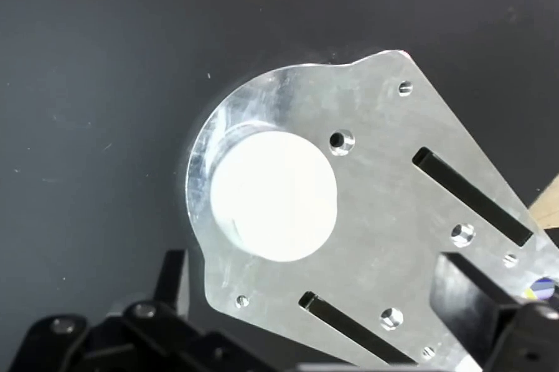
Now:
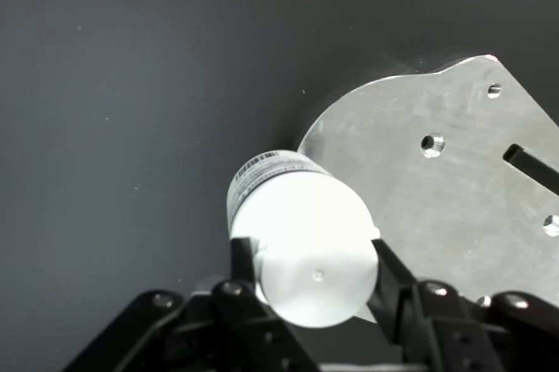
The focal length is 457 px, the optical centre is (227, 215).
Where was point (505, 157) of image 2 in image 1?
[415, 160]
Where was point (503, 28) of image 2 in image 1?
[417, 26]
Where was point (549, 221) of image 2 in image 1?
[457, 231]
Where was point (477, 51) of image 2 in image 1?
[390, 47]
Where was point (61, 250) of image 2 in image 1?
out of view
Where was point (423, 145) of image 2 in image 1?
[332, 143]
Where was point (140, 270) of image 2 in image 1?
[19, 266]
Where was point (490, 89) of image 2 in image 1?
[401, 87]
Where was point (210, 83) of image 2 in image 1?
[103, 57]
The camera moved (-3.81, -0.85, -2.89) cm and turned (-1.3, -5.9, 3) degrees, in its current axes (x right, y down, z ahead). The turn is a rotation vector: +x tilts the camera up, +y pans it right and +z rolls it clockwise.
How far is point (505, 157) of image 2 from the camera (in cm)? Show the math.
Same point in image 1: (415, 160)
Lens distortion: small
Corrected for the turn = (415, 160) rotated by (1.3, 5.9, -3) degrees = (470, 135)
Shift in x = 470 - 505 = -35 px
Pixels from centre = 470 - 227 = 243 px
Depth = (focal length · move right - pixels from centre · move ahead) / shift = (457 · (-3.81) - 243 · (-2.89)) / (-35) = (-1741.17 - (-702.27)) / (-35) = -1038.9 / (-35) = 29.7 cm
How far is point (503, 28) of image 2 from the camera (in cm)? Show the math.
Same point in image 1: (417, 26)
Lens distortion: small
Corrected for the turn = (417, 26) rotated by (1.3, 5.9, -3) degrees = (466, -8)
Shift in x = 466 - 503 = -37 px
Pixels from centre = 466 - 227 = 239 px
Depth = (focal length · move right - pixels from centre · move ahead) / shift = (457 · (-3.81) - 239 · (-2.89)) / (-37) = (-1741.17 - (-690.71)) / (-37) = -1050.46 / (-37) = 28.4 cm
